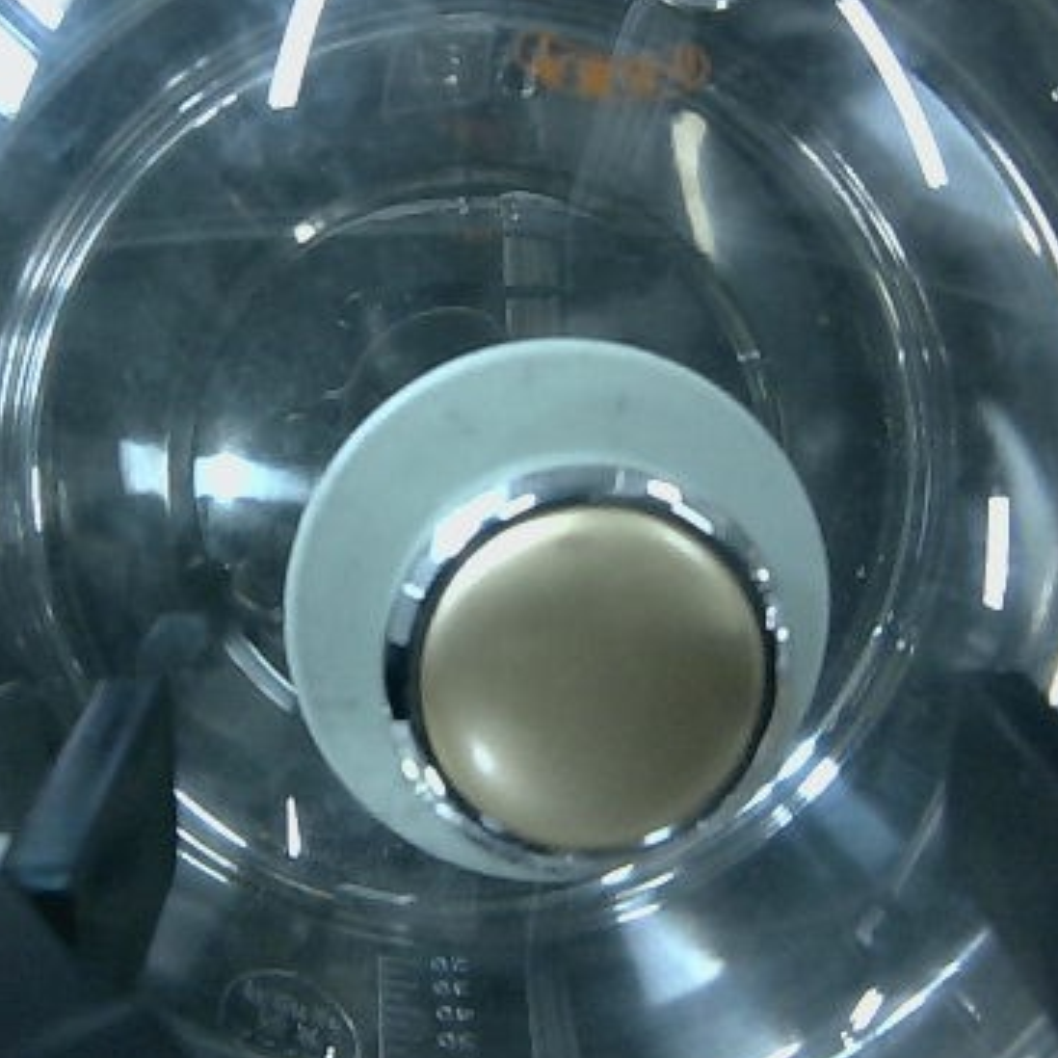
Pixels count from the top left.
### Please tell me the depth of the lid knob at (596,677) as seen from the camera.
roughly 4.9 in

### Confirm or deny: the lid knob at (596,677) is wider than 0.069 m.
no

